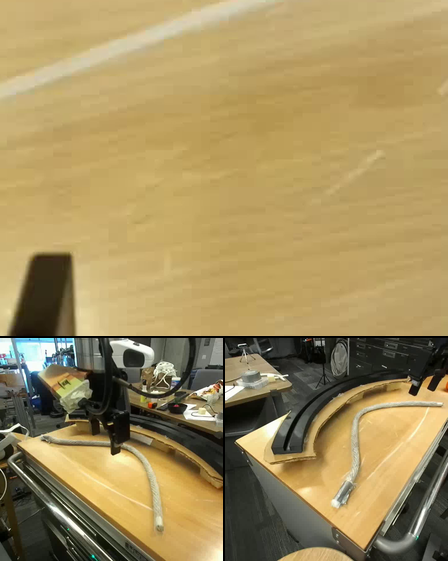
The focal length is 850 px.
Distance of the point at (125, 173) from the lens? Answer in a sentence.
Measured from the camera, the point at (125, 173) is 0.253 m away.

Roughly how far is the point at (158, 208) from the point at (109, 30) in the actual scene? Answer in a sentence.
The straight-line distance between the point at (158, 208) and the point at (109, 30) is 0.055 m.

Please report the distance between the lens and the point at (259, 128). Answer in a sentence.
From where the picture was taken, the point at (259, 128) is about 0.259 m away.

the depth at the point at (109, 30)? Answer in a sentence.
In camera coordinates, the point at (109, 30) has a depth of 0.241 m.

